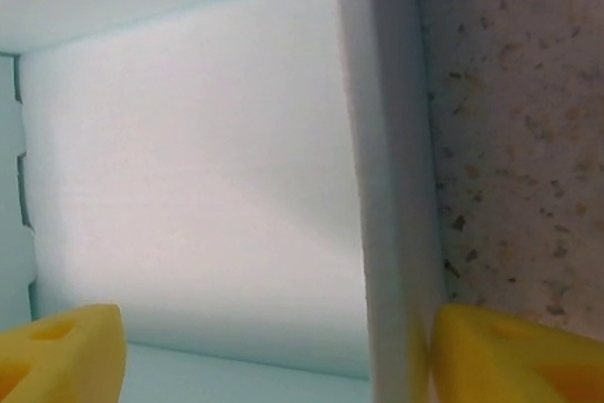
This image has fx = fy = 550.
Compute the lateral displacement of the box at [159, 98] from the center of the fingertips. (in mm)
33 millimeters to the left
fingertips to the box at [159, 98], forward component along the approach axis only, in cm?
7.8 centimeters
